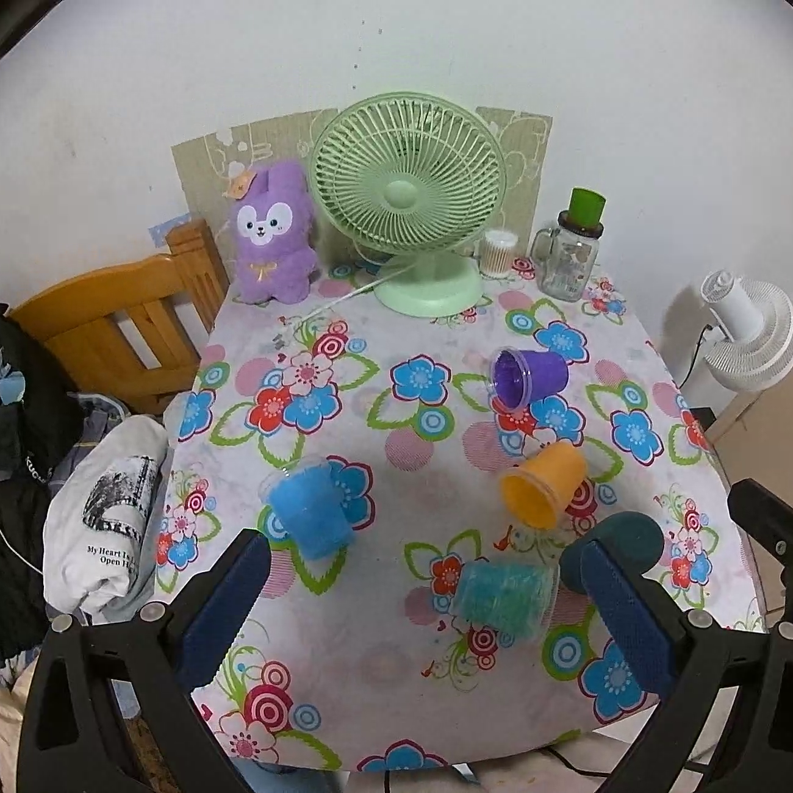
Operator: how big is the purple cup @ (528, 377) lengthwise
Reply in plain English.
Robot: around 0.095 m
Operator: How wide do my fingers need to spread to hold the purple cup @ (528, 377)? Reply in plain English.
Robot: 0.067 m
Operator: So how far away from us is the purple cup @ (528, 377) in this picture? Reply in plain English.
Robot: Looks like 0.390 m.
Operator: which is nearer, the pale green desk fan @ (408, 183) or the floral-print tablecloth @ (359, 696)
Reply in plain English.
Robot: Should be the floral-print tablecloth.
Operator: Which has the larger distance to the camera, the purple plush rabbit @ (272, 235) or the blue translucent cup @ (310, 510)? Reply in plain English.
Robot: That's the purple plush rabbit.
